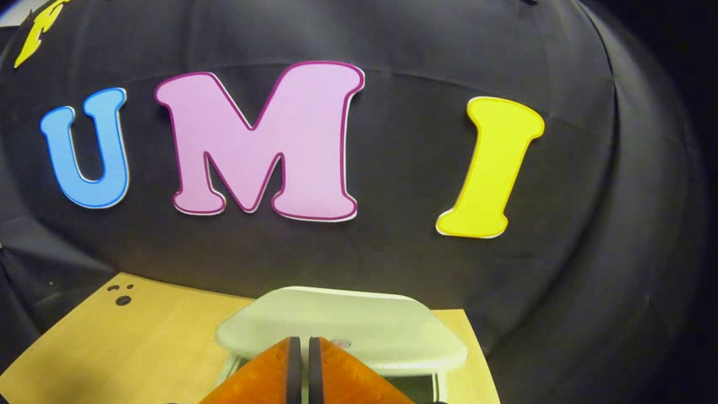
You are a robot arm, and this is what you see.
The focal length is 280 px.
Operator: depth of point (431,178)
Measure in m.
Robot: Around 0.444 metres.
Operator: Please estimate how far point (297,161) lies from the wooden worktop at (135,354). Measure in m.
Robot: Around 0.608 metres.
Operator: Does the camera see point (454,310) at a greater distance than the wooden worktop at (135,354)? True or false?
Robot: True.
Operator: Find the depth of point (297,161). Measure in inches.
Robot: Around 16.4 inches.
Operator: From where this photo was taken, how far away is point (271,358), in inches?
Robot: Around 4.0 inches.
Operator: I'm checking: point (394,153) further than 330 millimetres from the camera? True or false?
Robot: True.
